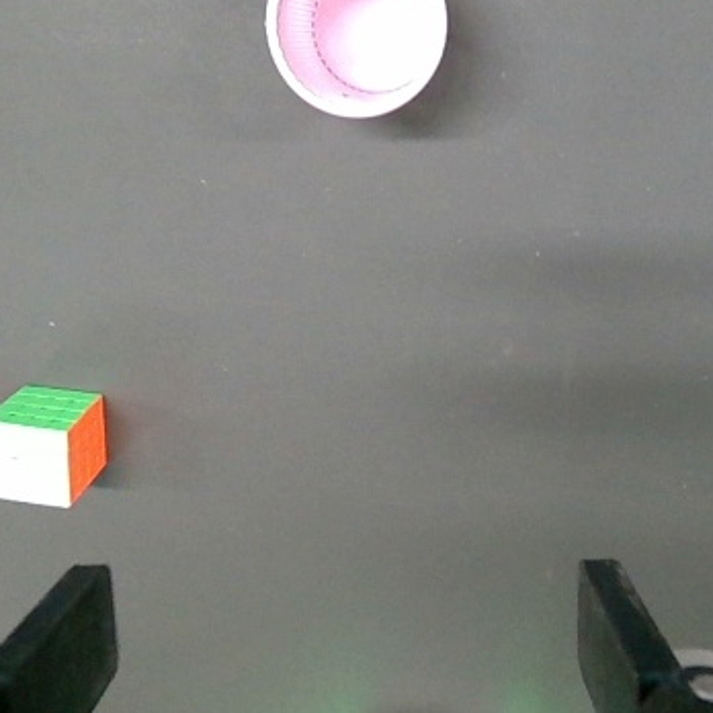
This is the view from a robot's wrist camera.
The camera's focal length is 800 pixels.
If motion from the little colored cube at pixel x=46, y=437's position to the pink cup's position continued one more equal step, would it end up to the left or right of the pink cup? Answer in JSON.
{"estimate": "right"}
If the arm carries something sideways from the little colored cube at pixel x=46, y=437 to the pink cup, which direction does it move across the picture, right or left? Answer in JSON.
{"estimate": "right"}
